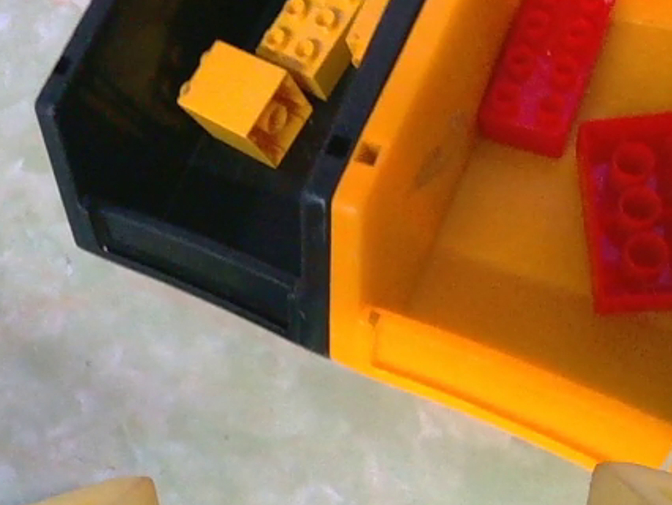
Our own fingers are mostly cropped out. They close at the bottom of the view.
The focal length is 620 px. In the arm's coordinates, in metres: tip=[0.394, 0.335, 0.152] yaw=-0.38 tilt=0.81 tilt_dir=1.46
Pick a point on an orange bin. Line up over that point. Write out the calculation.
Orange bin: pixel (483, 392)
Where the gripper would land: (475, 482)
Error right in the image ≈ 0.009 m
Error up in the image ≈ 0.026 m
Image right, in the arm's axes = (cos(yaw), sin(yaw)) = (cos(-0.38), sin(-0.38)) = (0.929, -0.371)
Image up, in the arm's axes = (-sin(yaw), cos(yaw)) = (0.371, 0.929)
Move = error right · image right + error up · image up = 0.009 · (0.929, -0.371) + 0.026 · (0.371, 0.929) = (0.018, 0.021) m
New position = tip + move = (0.394, 0.335) + (0.018, 0.021) = (0.412, 0.356) m
Length of the move = √(0.018² + 0.021²) = 0.028 m
Lined up to begin with (within 0.02 m)? 0.028 ≥ 0.02, so no
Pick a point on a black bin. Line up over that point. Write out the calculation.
Black bin: pixel (183, 258)
Where the gripper would land: (475, 482)
Error right in the image ≈ -0.094 m
Error up in the image ≈ 0.080 m
Image right, in the arm's axes = (cos(yaw), sin(yaw)) = (cos(-0.38), sin(-0.38)) = (0.929, -0.371)
Image up, in the arm's axes = (-sin(yaw), cos(yaw)) = (0.371, 0.929)
Move = error right · image right + error up · image up = -0.094 · (0.929, -0.371) + 0.080 · (0.371, 0.929) = (-0.058, 0.109) m
New position = tip + move = (0.394, 0.335) + (-0.058, 0.109) = (0.336, 0.444) m
Length of the move = √((-0.058)² + 0.109²) = 0.123 m
Lined up to begin with (within 0.02 m)? 0.123 ≥ 0.02, so no
